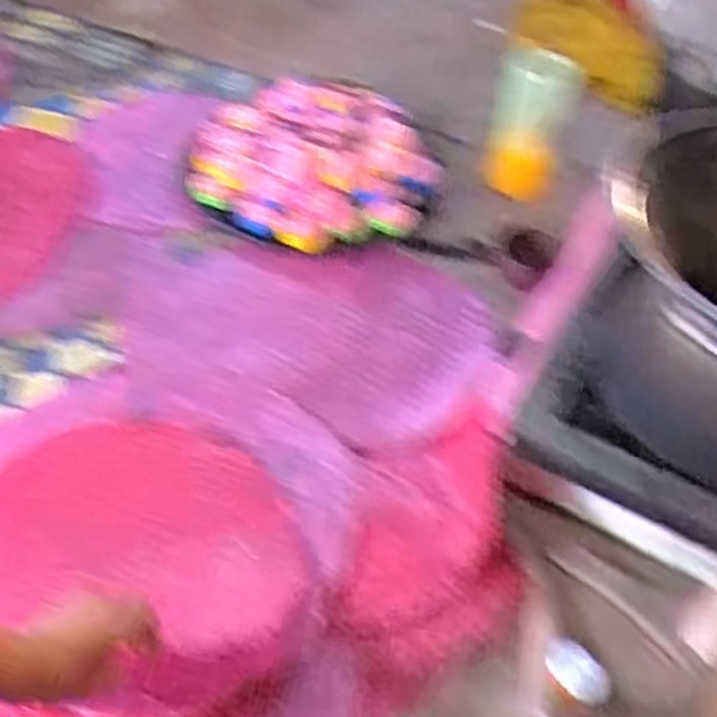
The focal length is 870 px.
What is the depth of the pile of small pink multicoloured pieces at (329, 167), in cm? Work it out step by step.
Edge pixels: (187, 170), (441, 168)
Real span ≈ 37.8 cm
Span in the image = √((441 - 187)² + (170 - 168)²) = 254 px
Depth = focal length · real span / span in the image = 870 · 37.8 / 254 = 129.5 cm
